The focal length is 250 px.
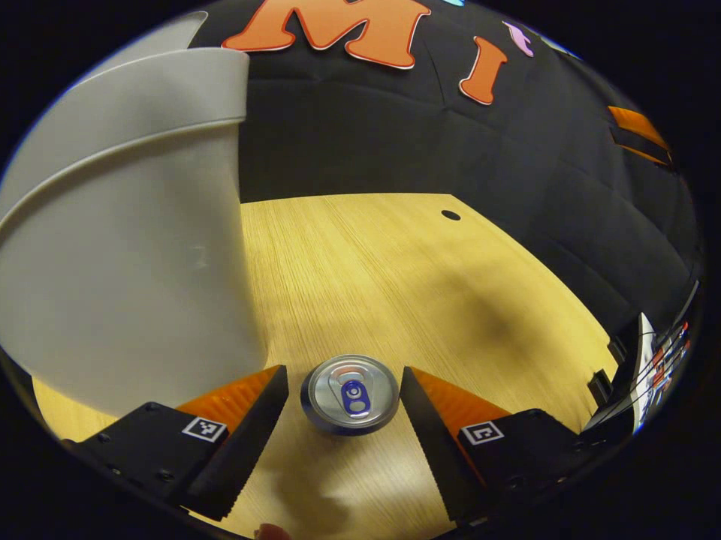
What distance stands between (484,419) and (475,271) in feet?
1.184

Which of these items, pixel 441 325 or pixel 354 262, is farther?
pixel 354 262

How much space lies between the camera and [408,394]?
13.0cm

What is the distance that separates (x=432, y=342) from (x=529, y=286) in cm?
28.6

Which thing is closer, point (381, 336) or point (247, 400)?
point (247, 400)

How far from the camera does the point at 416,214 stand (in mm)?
529

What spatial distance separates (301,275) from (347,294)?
0.070m

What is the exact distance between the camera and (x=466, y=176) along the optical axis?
666 millimetres

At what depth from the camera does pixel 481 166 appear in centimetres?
65.4

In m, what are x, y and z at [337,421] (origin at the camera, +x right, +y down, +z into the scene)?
(-0.011, 0.093, 0.106)

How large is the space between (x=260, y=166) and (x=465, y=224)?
1.578ft

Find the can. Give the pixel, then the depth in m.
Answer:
[349, 394], 0.117 m

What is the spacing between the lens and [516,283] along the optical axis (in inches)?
15.42

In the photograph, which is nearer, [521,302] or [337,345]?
[337,345]

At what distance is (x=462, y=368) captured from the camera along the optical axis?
0.796 ft

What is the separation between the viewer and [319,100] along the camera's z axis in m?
0.337

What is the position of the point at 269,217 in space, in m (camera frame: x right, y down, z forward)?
(-0.170, -0.113, 0.422)

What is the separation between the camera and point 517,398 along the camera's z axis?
211 millimetres
